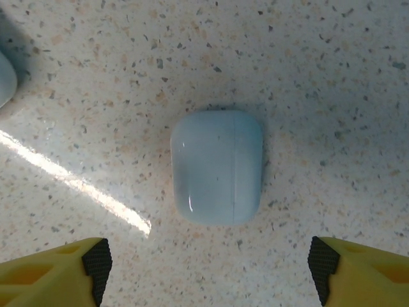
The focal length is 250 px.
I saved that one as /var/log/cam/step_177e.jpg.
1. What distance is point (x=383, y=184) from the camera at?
0.145 m
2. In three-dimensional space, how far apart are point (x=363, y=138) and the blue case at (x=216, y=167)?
0.085 m
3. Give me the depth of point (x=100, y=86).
0.124 m
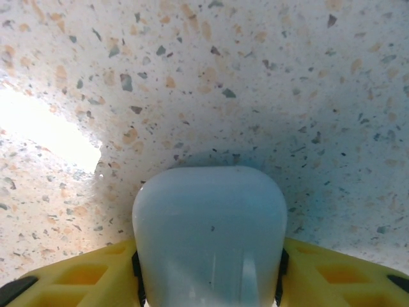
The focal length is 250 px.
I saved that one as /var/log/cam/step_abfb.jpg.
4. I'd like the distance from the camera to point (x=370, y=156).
0.079 m
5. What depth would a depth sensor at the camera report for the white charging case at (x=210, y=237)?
0.067 m
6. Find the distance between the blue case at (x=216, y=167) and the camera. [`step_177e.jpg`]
0.117 m
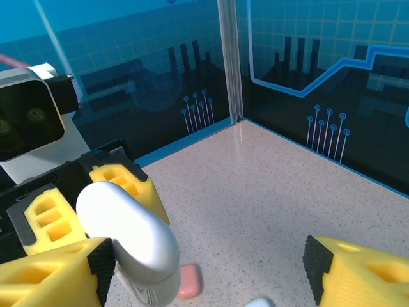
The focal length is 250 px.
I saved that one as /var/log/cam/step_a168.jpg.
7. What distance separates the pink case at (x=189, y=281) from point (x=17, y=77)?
0.411 m
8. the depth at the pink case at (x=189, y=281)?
0.440 m
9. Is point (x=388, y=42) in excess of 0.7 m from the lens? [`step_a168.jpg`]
no
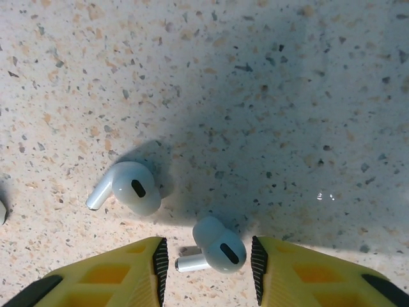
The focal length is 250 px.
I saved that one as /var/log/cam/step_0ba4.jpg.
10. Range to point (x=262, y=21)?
0.073 m
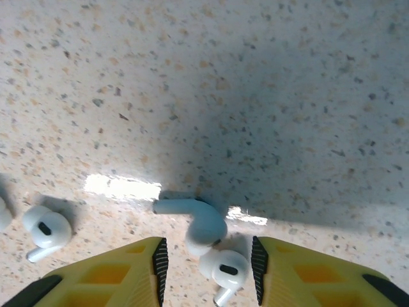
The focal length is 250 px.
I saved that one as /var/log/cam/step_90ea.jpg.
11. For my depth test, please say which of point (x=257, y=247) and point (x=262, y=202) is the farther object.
point (x=262, y=202)
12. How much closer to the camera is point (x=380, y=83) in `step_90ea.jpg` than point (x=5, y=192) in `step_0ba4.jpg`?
0.029 m
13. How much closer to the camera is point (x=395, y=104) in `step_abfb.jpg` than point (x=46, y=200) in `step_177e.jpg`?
0.069 m
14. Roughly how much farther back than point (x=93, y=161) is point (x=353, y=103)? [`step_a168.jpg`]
0.420 m
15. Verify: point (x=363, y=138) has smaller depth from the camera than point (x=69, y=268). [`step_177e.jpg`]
no
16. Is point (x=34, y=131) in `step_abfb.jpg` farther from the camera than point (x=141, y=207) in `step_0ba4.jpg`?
no
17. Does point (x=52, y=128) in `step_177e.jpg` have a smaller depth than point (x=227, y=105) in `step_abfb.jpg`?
no
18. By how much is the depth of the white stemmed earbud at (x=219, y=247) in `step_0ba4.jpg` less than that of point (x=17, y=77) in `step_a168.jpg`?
0.044 m
